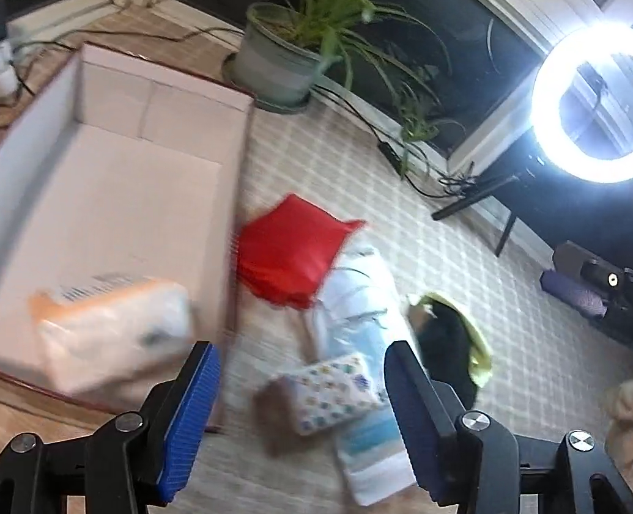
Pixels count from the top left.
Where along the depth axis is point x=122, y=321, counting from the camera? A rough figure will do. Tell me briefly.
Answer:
Point x=122, y=321 lies at roughly 17 cm from the camera.
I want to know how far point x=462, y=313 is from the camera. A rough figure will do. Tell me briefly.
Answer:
From the lens, point x=462, y=313 is about 38 cm away.
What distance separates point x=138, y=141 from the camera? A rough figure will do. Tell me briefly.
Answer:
The scene depth at point x=138, y=141 is 37 cm.
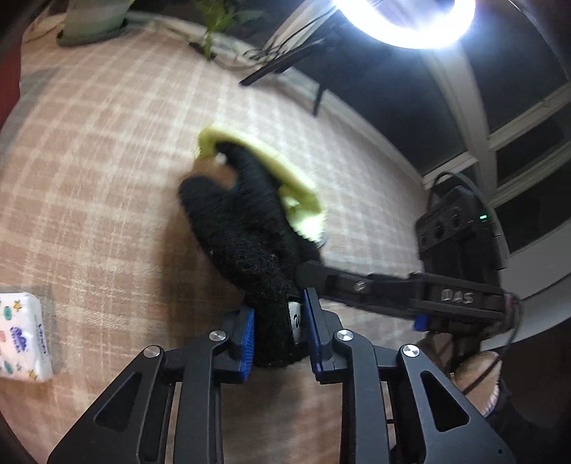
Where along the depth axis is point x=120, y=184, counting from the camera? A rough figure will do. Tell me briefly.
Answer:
Point x=120, y=184 lies at roughly 14 cm from the camera.
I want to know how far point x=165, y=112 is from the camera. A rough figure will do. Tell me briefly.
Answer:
From the lens, point x=165, y=112 is about 19 cm away.
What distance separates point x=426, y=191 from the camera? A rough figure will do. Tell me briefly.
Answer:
The scene depth at point x=426, y=191 is 91 cm.
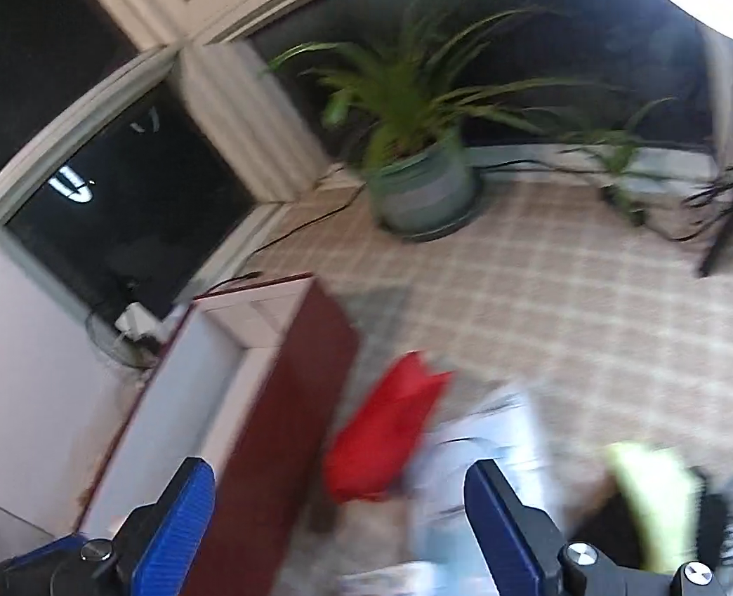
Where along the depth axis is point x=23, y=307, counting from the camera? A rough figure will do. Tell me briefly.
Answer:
Point x=23, y=307 lies at roughly 45 cm from the camera.
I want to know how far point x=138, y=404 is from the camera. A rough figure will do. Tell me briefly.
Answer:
From the lens, point x=138, y=404 is about 41 cm away.
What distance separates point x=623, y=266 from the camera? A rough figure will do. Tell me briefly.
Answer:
The scene depth at point x=623, y=266 is 37 cm.
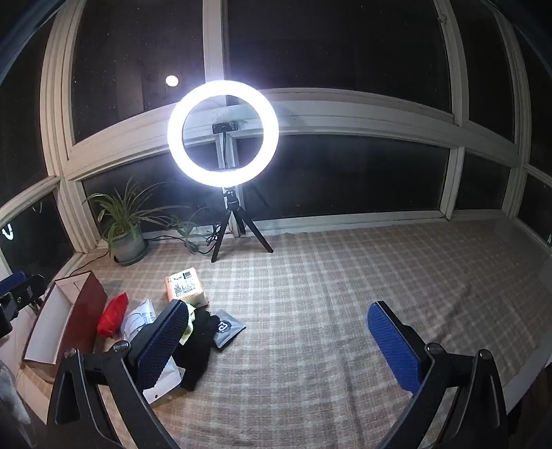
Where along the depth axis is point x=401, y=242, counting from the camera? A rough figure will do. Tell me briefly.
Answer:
Point x=401, y=242 lies at roughly 62 cm from the camera.
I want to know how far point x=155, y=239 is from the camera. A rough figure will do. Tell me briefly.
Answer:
From the lens, point x=155, y=239 is about 72 cm away.
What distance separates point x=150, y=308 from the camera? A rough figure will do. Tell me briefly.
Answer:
The scene depth at point x=150, y=308 is 41 cm.
